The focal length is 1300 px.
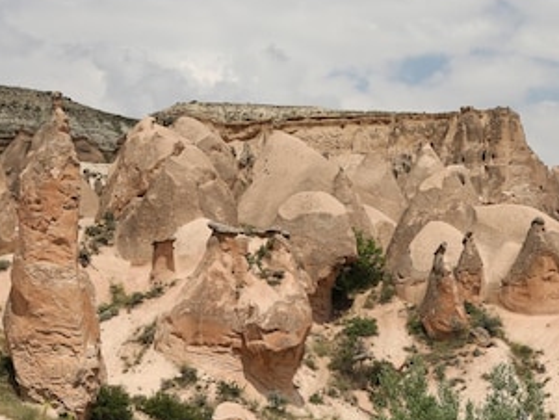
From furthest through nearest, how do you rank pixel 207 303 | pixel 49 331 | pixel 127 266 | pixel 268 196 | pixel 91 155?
pixel 91 155 > pixel 268 196 > pixel 127 266 > pixel 207 303 > pixel 49 331

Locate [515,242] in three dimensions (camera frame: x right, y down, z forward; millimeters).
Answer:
(8093, 1126, 44267)

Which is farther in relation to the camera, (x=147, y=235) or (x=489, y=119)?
(x=489, y=119)

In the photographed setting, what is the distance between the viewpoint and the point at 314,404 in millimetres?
33454

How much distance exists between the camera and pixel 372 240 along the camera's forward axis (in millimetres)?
42932

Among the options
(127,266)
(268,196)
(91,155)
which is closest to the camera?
(127,266)

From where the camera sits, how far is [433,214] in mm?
44966

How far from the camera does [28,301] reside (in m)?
26.0

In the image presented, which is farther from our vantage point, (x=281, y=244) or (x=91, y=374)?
(x=281, y=244)

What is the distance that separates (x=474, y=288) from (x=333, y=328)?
15.6 feet

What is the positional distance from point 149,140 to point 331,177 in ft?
22.1

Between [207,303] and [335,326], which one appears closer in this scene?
[207,303]

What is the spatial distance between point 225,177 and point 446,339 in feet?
42.7

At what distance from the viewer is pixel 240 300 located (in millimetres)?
31313

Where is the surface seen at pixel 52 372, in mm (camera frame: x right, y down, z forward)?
(-4385, 3157, 25891)

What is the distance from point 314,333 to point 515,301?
6692mm

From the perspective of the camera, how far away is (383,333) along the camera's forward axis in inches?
1549

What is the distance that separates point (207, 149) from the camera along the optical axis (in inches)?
1981

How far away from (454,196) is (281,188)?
20.6 feet

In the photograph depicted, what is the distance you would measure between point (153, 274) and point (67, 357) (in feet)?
33.3

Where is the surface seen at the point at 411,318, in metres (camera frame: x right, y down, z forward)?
(4.06, 3.35, 40.01)

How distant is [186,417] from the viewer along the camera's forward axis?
28226mm

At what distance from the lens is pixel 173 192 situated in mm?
39445
